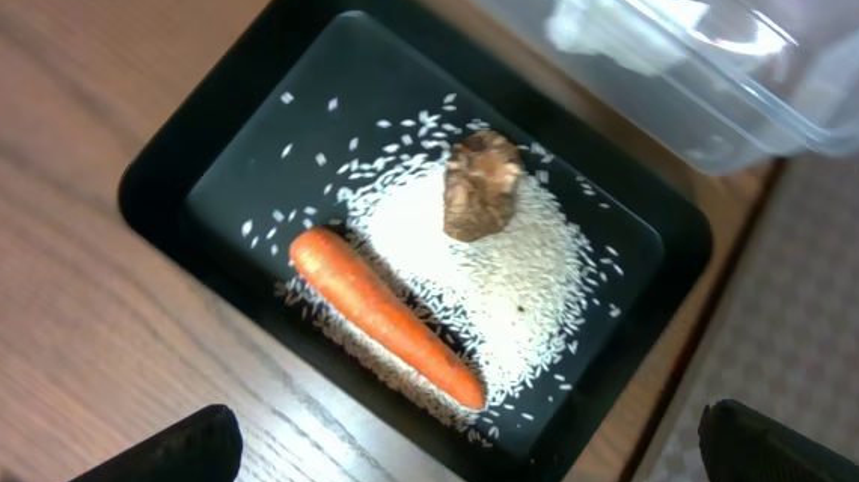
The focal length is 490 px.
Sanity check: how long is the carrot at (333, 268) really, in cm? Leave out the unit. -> 13.2
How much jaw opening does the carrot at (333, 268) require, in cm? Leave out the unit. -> 2.5
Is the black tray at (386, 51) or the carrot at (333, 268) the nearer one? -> carrot
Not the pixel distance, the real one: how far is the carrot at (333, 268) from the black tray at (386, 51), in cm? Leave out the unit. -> 13.9
